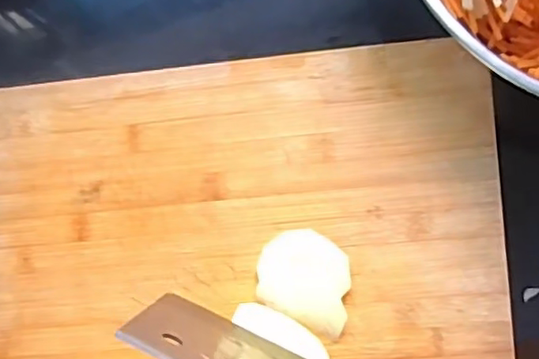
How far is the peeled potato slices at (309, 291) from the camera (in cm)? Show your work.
Edges: (315, 231), (315, 334)
True size ≈ 6.6 cm
Size in the image = 334 - 231 = 103 px
Focal length ≈ 620 px
Depth = focal length * true size / size in the image = 620 * 6.6 / 103 = 39.7 cm
